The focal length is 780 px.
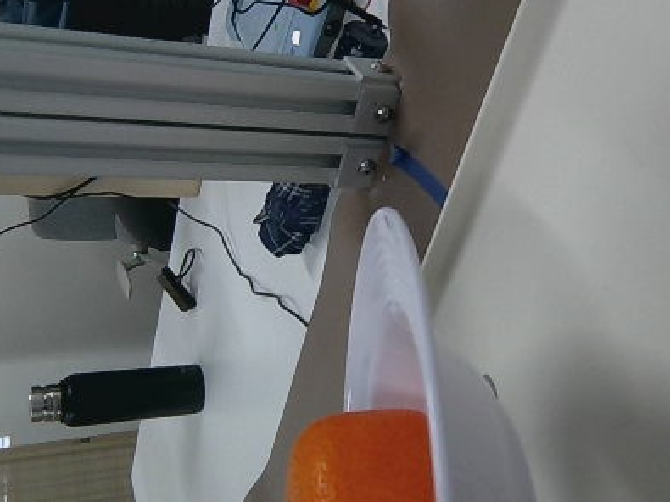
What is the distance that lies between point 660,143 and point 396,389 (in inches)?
4.22

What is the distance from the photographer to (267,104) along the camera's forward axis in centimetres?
38.3

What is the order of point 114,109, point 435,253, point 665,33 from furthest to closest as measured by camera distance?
point 114,109, point 435,253, point 665,33

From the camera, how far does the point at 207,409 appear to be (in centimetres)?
91.9

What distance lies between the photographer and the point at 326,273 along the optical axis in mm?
469

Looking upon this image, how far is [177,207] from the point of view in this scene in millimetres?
1028

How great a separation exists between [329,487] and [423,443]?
2.4cm

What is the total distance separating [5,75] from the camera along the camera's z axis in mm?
345

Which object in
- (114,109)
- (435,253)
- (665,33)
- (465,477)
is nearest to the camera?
(465,477)

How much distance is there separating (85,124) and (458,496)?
0.916ft

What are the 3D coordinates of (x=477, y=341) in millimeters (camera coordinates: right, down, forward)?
(55, 35, 301)

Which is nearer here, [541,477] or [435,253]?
[541,477]

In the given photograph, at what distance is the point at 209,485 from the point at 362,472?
77.1cm

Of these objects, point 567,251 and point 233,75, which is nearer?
point 567,251

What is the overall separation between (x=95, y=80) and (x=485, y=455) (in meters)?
0.27

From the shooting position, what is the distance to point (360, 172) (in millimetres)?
405

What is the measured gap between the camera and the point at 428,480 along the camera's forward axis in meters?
0.18

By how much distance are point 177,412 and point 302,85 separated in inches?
25.68

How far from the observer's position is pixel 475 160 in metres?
0.30

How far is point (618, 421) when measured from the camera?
0.24m

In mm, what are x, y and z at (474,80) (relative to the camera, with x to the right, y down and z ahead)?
(56, -69, 311)

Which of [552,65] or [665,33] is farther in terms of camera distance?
[552,65]

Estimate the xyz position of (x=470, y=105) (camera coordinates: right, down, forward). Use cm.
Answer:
(5.5, -5.9, 31.4)
